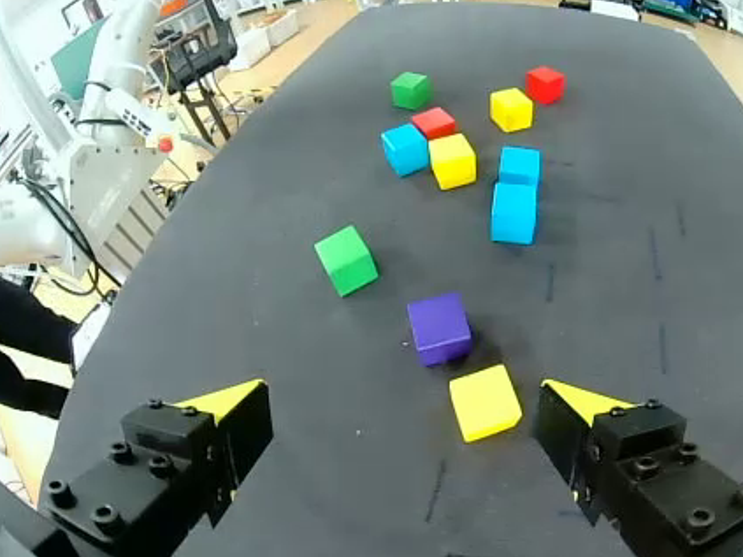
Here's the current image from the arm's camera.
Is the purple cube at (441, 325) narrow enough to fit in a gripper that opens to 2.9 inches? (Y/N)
Y

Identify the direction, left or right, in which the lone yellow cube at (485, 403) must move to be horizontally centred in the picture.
Left

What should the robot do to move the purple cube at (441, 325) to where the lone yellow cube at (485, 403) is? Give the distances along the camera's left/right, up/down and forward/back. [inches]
Right 0.8 inches; down 1.4 inches; back 1.1 inches

